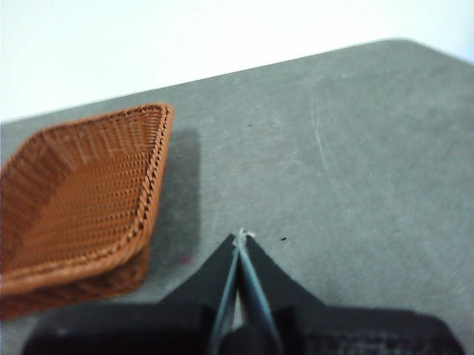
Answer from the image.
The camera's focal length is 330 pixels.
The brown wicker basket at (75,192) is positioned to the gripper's left.
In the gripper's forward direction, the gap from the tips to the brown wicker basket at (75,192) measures 25.1 centimetres.
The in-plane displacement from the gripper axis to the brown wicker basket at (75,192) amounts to 19.9 centimetres to the left and 9.0 centimetres down.
